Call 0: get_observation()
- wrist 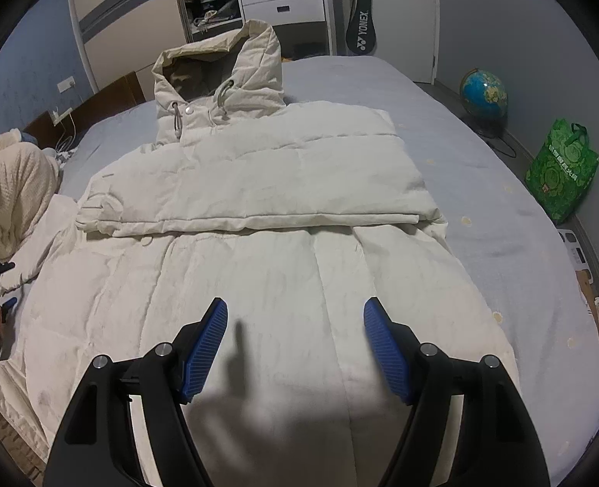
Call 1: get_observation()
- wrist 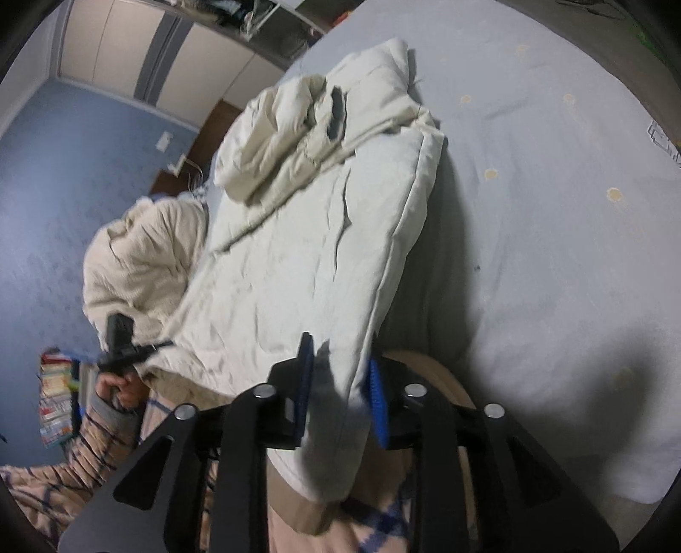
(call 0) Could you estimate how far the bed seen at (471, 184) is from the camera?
about 9.7 inches
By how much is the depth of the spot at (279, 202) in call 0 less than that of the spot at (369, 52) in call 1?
4.8 inches
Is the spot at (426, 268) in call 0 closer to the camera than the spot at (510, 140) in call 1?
yes
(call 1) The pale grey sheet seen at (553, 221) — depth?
about 5.7 inches
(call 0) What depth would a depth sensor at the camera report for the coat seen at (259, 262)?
about 7.0 inches
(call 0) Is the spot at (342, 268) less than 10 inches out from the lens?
yes
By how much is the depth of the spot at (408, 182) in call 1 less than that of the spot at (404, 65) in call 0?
51.7 inches
